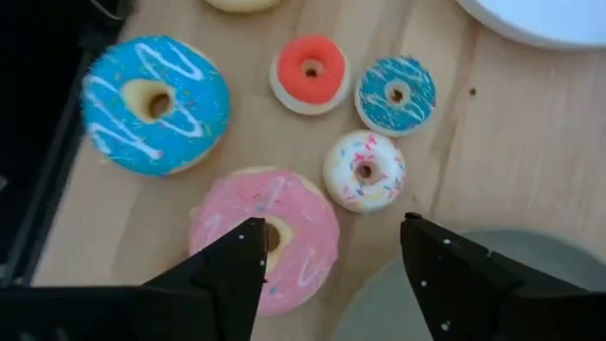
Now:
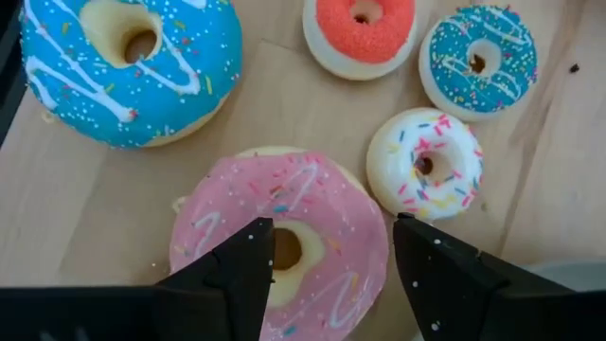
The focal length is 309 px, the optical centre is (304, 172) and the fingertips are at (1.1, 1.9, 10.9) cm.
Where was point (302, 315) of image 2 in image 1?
[280, 279]
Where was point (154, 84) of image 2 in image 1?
[172, 133]
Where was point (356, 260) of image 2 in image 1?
[314, 239]
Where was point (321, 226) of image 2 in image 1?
[289, 219]
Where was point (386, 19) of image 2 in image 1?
[325, 73]
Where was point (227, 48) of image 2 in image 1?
[219, 104]
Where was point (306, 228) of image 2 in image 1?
[279, 220]
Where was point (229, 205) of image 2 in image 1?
[225, 208]
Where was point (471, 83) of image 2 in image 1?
[388, 112]
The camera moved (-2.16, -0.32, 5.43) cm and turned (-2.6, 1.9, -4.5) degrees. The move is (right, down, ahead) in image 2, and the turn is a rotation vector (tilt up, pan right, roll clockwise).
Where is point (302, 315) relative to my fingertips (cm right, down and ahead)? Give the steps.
Match in image 1: (280, 279)
Lens distortion: small
Without the rotation = (280, 279) rotated by (2.6, -1.9, 4.5) degrees = (262, 261)
Disparity in y = 261 − 315 = -54 px
Pixels from centre = 261 − 172 = 89 px
Depth = (focal length × move down − pixels from centre × move ahead) / disparity = (309 × (-0.32) − 89 × 5.43) / (-54) = (-98.88 − 483.27) / (-54) = -582.15 / (-54) = 10.8 cm
Right of the camera = (x − centre x) × depth / focal length = (302 − 304) × 10.8 / 309 = -0.1 cm
Down from the camera = (y − centre y) × depth / focal length = (315 − 172) × 10.8 / 309 = 5.0 cm
From the fingertips = (right, down, depth) − fingertips = (-0.1, 5.0, 10.8) − (1.1, 1.9, 10.9) = (-1.2, 3.1, -0.1) cm
If I closed now, would that point be between the fingertips? no
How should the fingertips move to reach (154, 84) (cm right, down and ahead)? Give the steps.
Match in image 1: (172, 133)
Lens distortion: small
Without the rotation = (172, 133) rotated by (2.6, -1.9, 4.5) degrees = (163, 107)
Disparity in y = 107 − 84 = 23 px
Pixels from centre = 107 − 172 = -65 px
Depth = (focal length × move down − pixels from centre × move ahead) / disparity = (309 × (-0.32) − (-65) × 5.43) / 23 = (-98.88 − (-352.95)) / 23 = 254.07 / 23 = 11.0 cm
Right of the camera = (x − centre x) × depth / focal length = (154 − 304) × 11.0 / 309 = -5.3 cm
Down from the camera = (y − centre y) × depth / focal length = (84 − 172) × 11.0 / 309 = -3.1 cm
From the fingertips = (right, down, depth) − fingertips = (-5.3, -3.1, 11.0) − (1.1, 1.9, 10.9) = (-6.4, -5.0, 0.1) cm
If I closed now, would that point be between the fingertips? no
